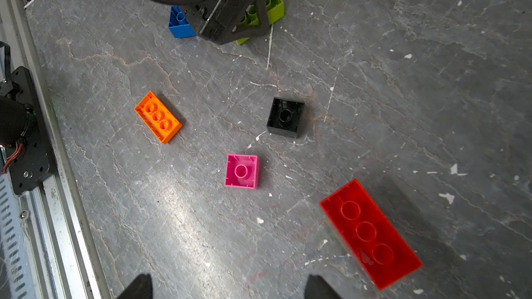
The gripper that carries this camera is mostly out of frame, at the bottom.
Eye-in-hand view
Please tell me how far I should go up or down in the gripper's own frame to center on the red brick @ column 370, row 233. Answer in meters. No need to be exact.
0.03 meters down
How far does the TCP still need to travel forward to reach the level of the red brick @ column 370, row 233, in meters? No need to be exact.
approximately 0.06 meters
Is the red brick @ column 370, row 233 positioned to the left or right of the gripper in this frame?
right
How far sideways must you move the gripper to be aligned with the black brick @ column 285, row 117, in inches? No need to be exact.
2 inches right
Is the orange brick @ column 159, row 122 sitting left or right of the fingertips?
left
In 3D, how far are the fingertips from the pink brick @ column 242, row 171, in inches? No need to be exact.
approximately 6 inches
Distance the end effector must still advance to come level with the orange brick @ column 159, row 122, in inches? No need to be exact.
approximately 8 inches
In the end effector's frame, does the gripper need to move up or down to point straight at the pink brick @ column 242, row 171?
down
